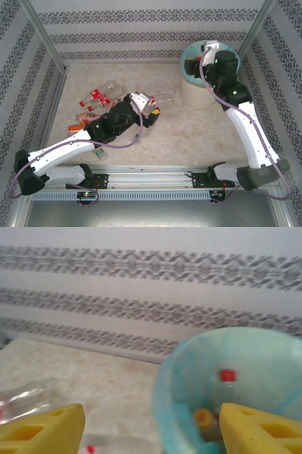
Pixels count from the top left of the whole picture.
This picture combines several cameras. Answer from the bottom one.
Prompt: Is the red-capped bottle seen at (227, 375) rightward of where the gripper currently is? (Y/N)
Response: Y

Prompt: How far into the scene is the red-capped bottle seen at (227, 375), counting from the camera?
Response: It's roughly 36.0 centimeters from the lens.

